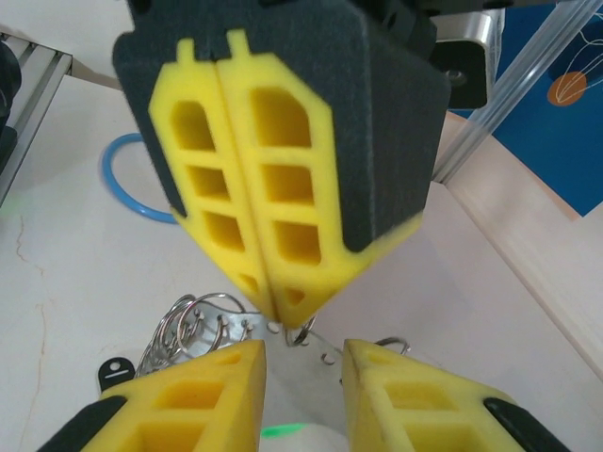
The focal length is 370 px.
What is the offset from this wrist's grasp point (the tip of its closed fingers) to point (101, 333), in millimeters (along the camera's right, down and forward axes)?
(-142, 43, 166)

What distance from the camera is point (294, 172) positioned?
0.217 ft

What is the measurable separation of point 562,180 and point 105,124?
703 mm

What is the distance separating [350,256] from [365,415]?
1.13 inches

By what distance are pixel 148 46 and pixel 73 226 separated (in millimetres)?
303

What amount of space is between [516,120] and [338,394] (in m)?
0.657

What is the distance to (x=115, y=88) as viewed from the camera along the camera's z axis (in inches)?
20.80

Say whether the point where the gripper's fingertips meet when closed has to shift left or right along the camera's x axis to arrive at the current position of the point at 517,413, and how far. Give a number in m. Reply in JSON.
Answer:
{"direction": "right", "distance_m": 0.034}

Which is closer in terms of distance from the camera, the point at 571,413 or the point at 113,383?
the point at 113,383

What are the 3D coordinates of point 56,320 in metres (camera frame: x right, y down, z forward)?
(-0.168, 0.065, 0.253)

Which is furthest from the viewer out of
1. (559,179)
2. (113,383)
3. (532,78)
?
(532,78)

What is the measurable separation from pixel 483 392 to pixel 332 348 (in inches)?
11.29

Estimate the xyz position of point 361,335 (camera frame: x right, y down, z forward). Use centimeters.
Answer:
(6.2, 10.9, 36.9)

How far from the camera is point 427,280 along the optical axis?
1.623 ft

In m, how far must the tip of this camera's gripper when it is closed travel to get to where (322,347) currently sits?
0.256

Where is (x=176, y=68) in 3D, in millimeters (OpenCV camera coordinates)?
(-20, -26, 61)

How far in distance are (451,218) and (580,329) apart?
10.16 inches

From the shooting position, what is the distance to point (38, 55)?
47.6 centimetres

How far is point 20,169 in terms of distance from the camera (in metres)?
0.333

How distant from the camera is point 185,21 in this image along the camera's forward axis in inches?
2.23

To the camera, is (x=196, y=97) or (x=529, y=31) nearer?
(x=196, y=97)

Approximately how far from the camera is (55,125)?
0.393 metres

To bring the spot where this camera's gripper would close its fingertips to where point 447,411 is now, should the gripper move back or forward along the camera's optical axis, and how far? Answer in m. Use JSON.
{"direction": "back", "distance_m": 0.033}

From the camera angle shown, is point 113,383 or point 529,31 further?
point 529,31

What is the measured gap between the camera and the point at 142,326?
0.277 m

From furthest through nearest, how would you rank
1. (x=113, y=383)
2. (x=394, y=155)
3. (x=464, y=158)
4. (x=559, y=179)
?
1. (x=464, y=158)
2. (x=559, y=179)
3. (x=113, y=383)
4. (x=394, y=155)

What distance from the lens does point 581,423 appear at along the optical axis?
421 mm
